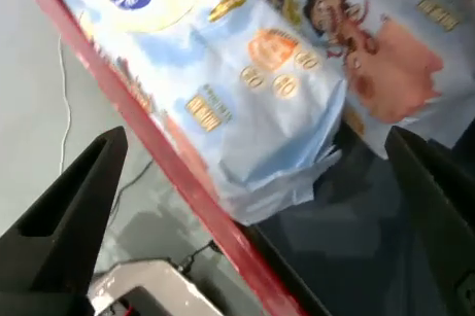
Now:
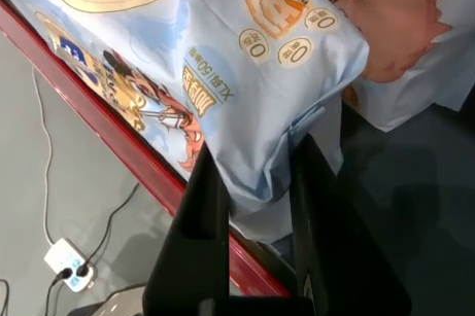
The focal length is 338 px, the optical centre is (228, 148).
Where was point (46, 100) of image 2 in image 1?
[69, 67]
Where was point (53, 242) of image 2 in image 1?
hidden
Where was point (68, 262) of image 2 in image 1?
hidden
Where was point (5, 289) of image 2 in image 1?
hidden
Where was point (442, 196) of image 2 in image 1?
hidden
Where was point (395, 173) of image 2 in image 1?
[388, 196]
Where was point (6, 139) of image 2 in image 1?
[28, 105]
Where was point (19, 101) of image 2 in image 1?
[43, 69]
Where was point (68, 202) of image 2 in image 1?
hidden
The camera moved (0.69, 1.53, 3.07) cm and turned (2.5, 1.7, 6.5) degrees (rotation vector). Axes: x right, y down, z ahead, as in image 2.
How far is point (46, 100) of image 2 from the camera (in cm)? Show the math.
Same point in image 1: (69, 67)
Lens distortion: small
With the camera's turn undone = (69, 67) rotated by (-2.5, -1.7, -6.5) degrees = (51, 100)
Disparity in x = 51 - 46 = 5 px, too small to triangulate
Depth: about 132.2 cm
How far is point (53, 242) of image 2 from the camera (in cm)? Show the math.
Same point in image 1: hidden, so can't triangulate
Depth: about 119.2 cm
